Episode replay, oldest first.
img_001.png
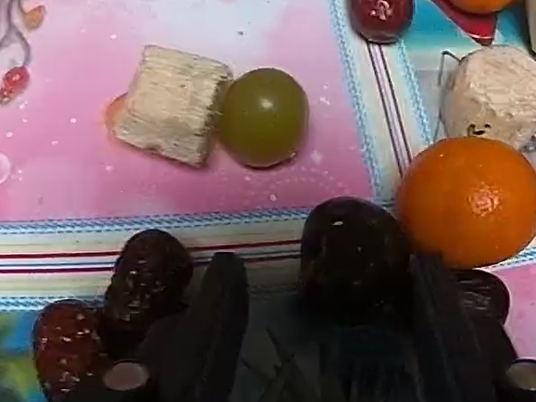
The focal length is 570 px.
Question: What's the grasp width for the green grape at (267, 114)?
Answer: The green grape at (267, 114): about 2.3 cm.

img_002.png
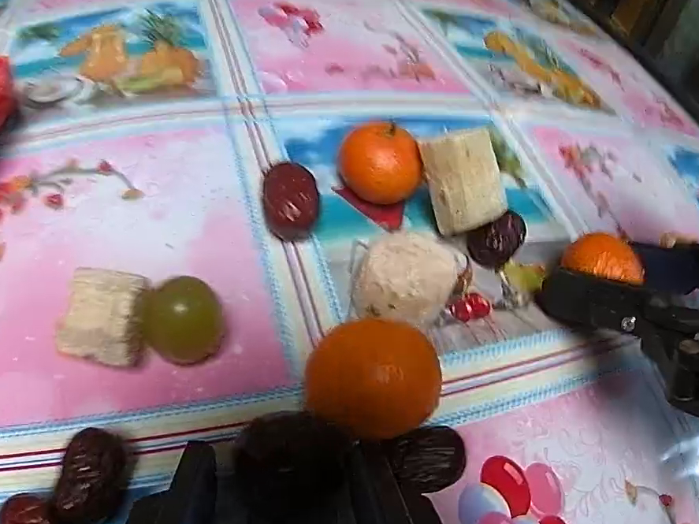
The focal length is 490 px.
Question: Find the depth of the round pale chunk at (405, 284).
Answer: Maybe 14.3 cm.

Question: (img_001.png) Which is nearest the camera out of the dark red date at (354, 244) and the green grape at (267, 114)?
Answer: The dark red date is closer to the camera.

